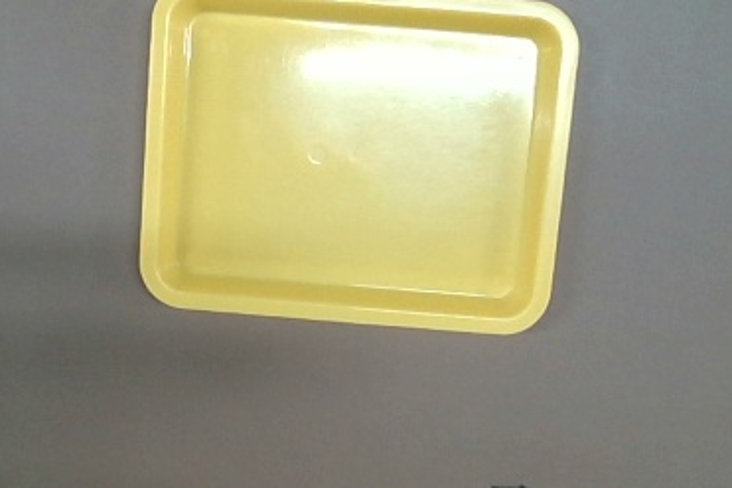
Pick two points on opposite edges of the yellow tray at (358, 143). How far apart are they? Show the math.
Real span ≈ 32.9 cm
Edges: (147, 138), (563, 170)
Span in pixels = √((563 - 147)² + (170 - 138)²) = 417 px
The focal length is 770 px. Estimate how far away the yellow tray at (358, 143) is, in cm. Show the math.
Distance = focal length × real span / span in pixels = 770 × 32.9 / 417 = 60.8 cm
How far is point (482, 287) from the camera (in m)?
0.64
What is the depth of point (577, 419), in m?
0.65
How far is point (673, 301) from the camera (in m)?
0.63
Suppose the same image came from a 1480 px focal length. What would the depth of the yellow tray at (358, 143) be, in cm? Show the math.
Distance = focal length × real span / span in pixels = 1480 × 32.9 / 417 = 116.8 cm
